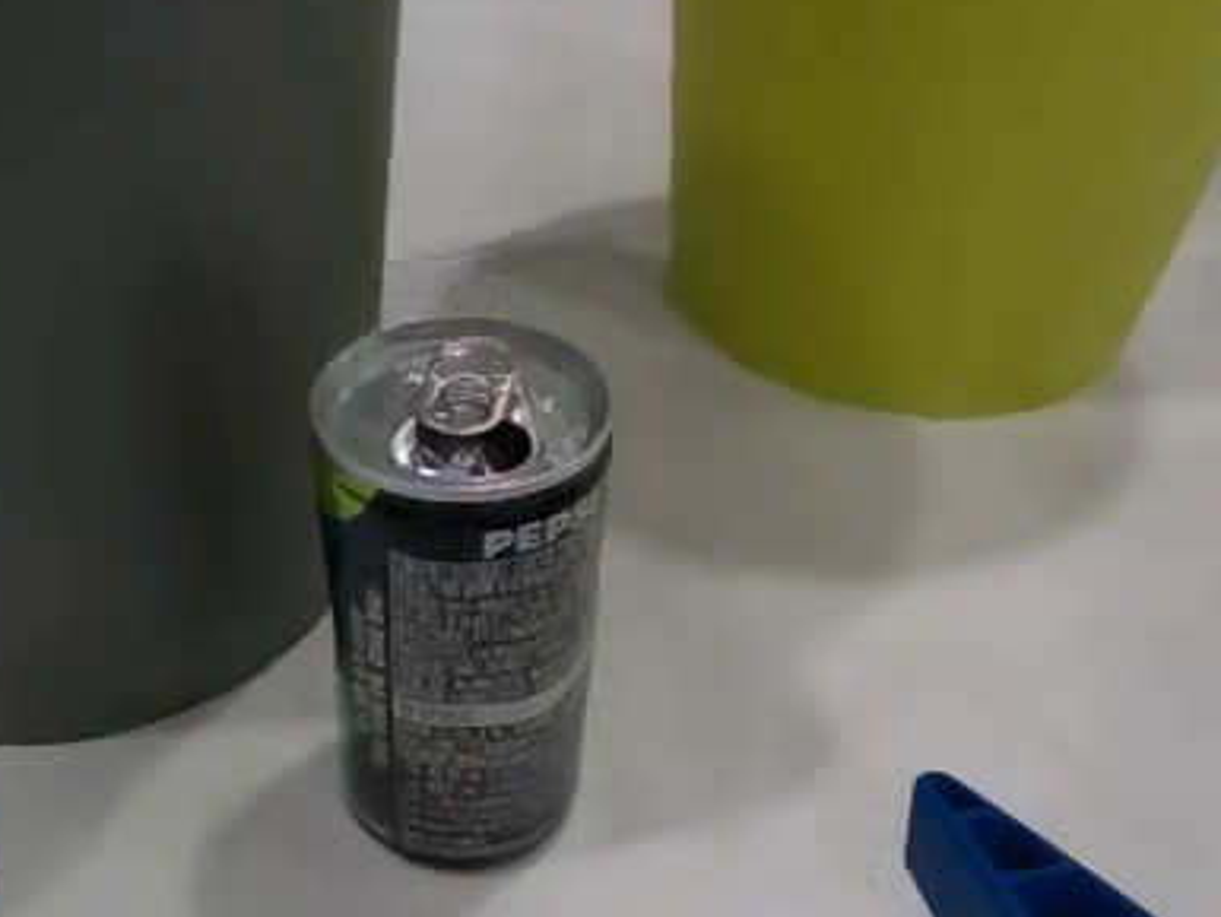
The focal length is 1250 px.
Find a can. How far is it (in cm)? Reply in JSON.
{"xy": [464, 594], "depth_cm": 20.8}
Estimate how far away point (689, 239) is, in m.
0.411
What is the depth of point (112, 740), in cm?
28.5
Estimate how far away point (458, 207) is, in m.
0.494
